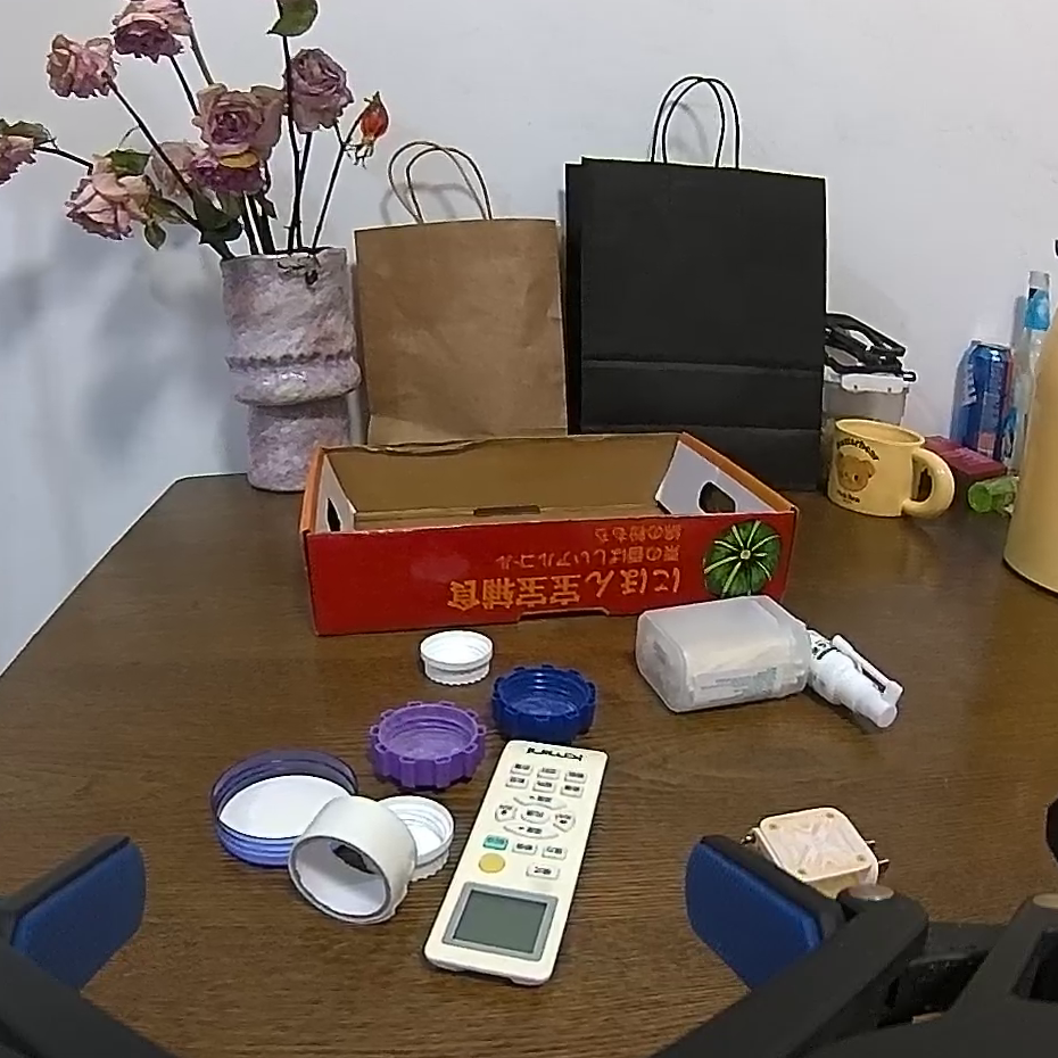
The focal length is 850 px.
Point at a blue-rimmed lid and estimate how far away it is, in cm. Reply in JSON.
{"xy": [545, 703], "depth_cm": 42.8}
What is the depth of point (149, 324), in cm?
86.0
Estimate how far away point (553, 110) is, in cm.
74.5
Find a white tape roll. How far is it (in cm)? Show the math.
Location: (355, 858)
Edges: (306, 829), (405, 893)
Span in pixels = sqrt((405 - 306)**2 + (893 - 829)**2) = 118 px
True span ~ 4.3 cm
Distance from the camera = focal length * true span / span in pixels = 850 * 4.3 / 118 = 31.0 cm
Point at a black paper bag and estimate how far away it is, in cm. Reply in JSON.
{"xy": [696, 272], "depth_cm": 71.8}
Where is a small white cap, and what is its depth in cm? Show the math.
Location: (456, 658)
Edges: (421, 657), (492, 657)
Span in pixels = 492 - 421 = 71 px
True span ~ 3.9 cm
Distance from the camera = focal length * true span / span in pixels = 850 * 3.9 / 71 = 46.7 cm
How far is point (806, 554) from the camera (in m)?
0.63
